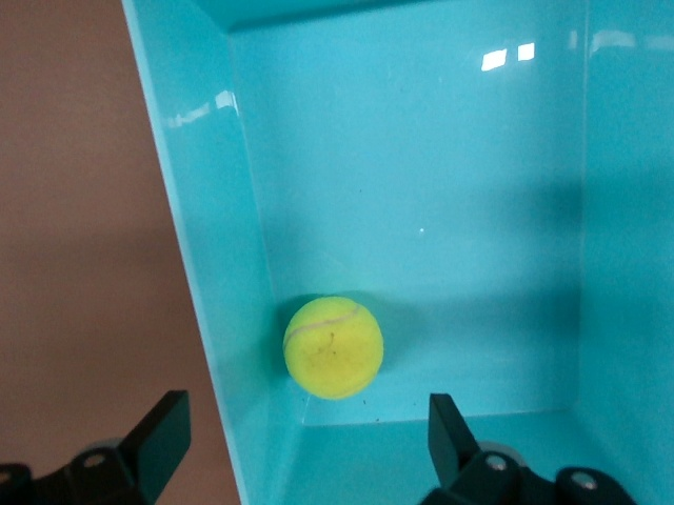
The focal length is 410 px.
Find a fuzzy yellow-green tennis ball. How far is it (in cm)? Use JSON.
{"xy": [333, 341], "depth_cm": 24.3}
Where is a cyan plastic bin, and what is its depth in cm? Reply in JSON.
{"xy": [450, 163], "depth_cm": 26.5}
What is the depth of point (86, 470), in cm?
10.0
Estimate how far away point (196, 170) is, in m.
0.203
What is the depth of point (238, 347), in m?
0.234
